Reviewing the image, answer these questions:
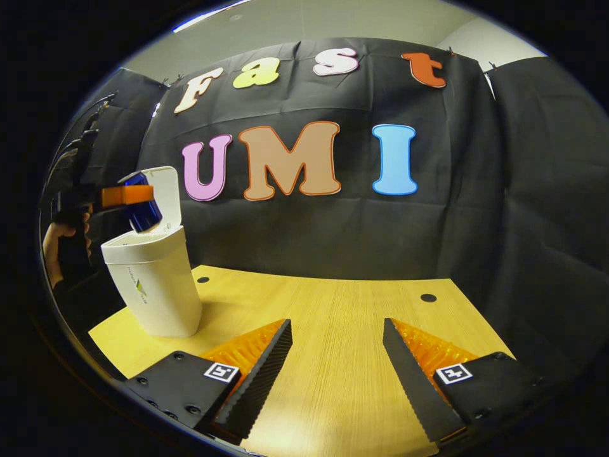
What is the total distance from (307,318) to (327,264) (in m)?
0.285

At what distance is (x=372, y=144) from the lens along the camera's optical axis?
0.626 m

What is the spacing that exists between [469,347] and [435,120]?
828mm

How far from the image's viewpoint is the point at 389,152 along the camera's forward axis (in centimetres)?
61.8

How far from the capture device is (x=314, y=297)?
24.23 inches

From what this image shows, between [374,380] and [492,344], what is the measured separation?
316mm

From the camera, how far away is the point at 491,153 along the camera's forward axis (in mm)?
533

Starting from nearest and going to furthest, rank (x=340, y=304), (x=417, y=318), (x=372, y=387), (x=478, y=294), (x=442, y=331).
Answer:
(x=372, y=387) → (x=442, y=331) → (x=417, y=318) → (x=340, y=304) → (x=478, y=294)

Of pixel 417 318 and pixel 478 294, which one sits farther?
pixel 478 294

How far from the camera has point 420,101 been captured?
1.843ft

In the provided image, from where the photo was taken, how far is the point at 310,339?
1.360 ft

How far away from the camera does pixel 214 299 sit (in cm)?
59.9

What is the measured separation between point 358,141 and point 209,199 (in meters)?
0.600

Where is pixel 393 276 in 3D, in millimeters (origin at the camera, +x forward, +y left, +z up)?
(706, -330, -199)

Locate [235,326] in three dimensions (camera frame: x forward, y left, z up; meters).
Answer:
(0.465, 0.190, -0.279)

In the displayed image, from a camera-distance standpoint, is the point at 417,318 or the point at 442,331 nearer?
the point at 442,331

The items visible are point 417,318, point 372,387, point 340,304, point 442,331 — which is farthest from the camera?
point 340,304

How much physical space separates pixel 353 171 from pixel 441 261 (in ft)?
1.645

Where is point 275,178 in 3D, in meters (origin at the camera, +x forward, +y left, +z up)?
(0.704, 0.103, 0.200)

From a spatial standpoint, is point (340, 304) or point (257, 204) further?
point (257, 204)

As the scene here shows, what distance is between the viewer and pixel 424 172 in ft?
1.993

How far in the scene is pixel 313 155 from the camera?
66.5 centimetres

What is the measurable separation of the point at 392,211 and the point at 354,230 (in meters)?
0.152
